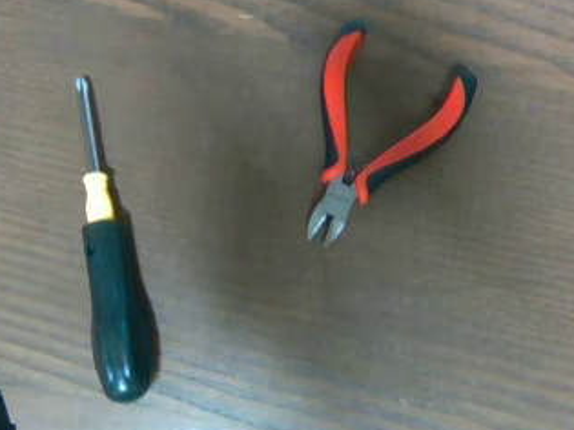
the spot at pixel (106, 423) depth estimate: 0.255m
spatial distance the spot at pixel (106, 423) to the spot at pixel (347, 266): 0.125m
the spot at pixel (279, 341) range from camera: 0.262m
